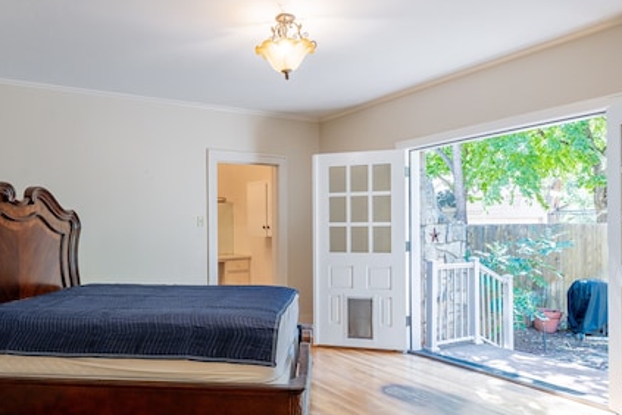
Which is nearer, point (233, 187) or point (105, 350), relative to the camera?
point (105, 350)

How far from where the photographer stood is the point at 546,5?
2.96m

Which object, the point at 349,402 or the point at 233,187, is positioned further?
the point at 233,187

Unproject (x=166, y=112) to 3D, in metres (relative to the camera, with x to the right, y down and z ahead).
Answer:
(-1.47, -0.96, 4.45)

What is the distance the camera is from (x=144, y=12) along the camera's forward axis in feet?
8.83

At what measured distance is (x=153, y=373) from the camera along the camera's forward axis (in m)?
2.16

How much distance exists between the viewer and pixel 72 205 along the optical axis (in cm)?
386

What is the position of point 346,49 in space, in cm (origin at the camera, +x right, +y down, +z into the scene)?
(24, -114, 344)

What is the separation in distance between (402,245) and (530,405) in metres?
1.79

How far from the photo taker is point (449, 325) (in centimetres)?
515

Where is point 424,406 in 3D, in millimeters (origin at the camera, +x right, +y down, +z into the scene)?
(746, 1339, 3013)

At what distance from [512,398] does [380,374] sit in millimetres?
952

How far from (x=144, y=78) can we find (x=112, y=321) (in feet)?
7.85

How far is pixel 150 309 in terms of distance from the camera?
236 centimetres

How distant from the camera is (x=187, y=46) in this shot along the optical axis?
3207 mm

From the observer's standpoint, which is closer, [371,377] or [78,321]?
[78,321]

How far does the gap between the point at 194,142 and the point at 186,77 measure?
905 millimetres

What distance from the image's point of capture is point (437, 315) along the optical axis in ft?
16.5

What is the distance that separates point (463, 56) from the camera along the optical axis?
12.3 ft

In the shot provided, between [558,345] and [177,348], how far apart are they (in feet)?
15.6

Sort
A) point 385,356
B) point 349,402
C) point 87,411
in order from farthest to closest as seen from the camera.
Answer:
point 385,356 → point 349,402 → point 87,411

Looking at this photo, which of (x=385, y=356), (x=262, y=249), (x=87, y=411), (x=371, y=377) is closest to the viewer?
(x=87, y=411)

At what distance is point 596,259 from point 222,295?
196 inches
